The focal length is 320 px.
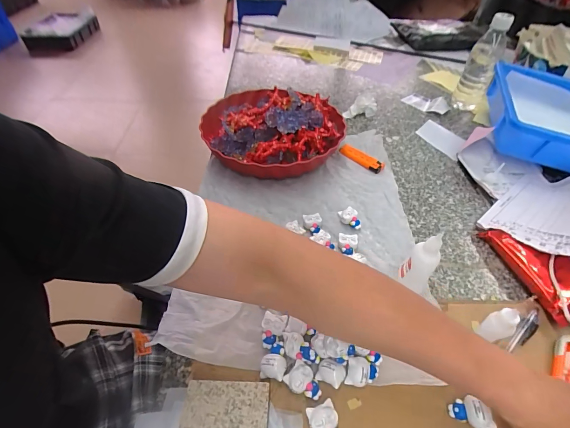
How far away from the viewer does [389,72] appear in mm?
874

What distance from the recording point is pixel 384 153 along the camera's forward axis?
0.559 m

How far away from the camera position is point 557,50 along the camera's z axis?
0.653 metres

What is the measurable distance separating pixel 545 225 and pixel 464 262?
12.6 cm

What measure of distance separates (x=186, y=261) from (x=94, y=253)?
5.6cm

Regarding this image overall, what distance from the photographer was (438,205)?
1.611 ft

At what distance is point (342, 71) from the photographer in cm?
80.1

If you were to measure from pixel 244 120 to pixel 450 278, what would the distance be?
375 millimetres

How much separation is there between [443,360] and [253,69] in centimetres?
75.7

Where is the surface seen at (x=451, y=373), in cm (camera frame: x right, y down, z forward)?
(12.8, 12.2, 24.5)

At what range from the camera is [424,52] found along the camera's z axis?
3.042ft

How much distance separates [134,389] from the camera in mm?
433

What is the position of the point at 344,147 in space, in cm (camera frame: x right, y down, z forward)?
(10.8, -12.0, 57.3)

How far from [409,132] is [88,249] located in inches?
23.60

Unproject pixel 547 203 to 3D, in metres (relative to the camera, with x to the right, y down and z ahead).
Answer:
(0.388, -0.015, 0.471)

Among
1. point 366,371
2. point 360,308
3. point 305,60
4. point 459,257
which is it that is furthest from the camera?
point 305,60

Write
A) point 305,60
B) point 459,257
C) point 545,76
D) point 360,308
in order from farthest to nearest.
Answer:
point 305,60 → point 545,76 → point 459,257 → point 360,308

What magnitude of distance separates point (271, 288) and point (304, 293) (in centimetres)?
2.7

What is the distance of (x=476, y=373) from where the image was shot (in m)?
0.240

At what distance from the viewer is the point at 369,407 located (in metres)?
0.296

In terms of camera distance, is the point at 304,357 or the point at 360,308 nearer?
the point at 360,308

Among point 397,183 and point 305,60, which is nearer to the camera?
point 397,183

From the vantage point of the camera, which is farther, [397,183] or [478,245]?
[397,183]
